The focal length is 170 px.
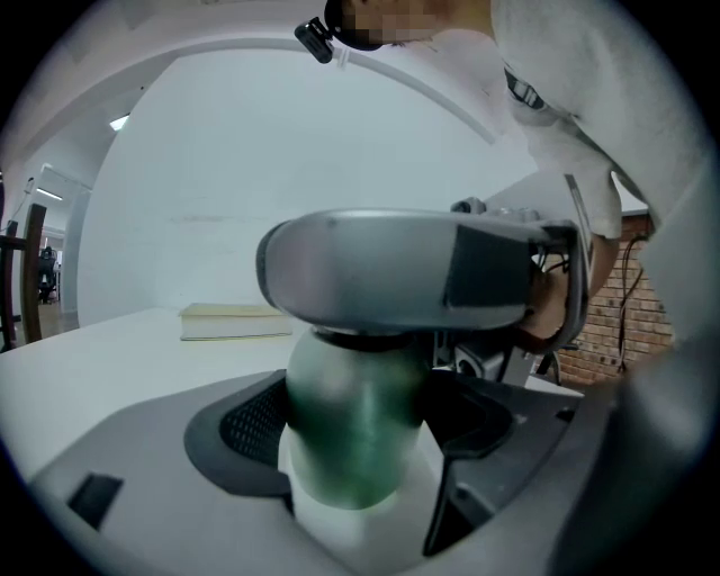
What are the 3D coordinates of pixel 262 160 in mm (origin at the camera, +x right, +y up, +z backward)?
(-327, 431, -441)

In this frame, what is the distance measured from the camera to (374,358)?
0.068 meters

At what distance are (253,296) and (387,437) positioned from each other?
519 mm

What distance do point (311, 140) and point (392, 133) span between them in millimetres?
379

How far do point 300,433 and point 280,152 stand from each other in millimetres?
713

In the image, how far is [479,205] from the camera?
11.1 centimetres

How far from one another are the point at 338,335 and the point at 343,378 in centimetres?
1.9

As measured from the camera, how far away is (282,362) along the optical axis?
23.7cm

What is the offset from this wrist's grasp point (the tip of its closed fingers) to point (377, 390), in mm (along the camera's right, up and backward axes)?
(-1, 11, 45)

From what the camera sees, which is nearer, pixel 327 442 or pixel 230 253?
pixel 327 442

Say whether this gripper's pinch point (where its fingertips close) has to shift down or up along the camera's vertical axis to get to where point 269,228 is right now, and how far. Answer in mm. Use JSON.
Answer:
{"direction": "up", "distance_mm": 238}

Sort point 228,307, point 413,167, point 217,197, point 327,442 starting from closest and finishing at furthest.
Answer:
point 327,442
point 228,307
point 217,197
point 413,167

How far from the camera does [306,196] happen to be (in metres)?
0.502

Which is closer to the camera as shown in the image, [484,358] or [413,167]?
[484,358]

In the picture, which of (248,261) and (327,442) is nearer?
(327,442)

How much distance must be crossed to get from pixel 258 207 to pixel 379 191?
1.411 feet

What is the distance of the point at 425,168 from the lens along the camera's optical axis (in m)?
0.669

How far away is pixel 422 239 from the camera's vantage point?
0.124 ft

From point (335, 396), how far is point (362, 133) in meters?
0.847

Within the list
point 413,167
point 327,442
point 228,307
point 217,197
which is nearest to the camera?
point 327,442

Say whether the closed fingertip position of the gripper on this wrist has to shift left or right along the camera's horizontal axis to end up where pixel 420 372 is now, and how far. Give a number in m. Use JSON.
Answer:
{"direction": "right", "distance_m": 0.022}

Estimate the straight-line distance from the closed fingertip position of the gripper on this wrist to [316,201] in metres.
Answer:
0.549

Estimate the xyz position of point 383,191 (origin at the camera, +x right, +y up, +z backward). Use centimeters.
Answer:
(8.6, 37.2, -59.6)

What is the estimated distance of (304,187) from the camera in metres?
0.497

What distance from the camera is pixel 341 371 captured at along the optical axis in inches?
2.62

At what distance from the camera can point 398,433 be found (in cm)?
6.9

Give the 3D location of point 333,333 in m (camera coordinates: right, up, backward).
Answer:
(-0.012, -0.021, -0.076)
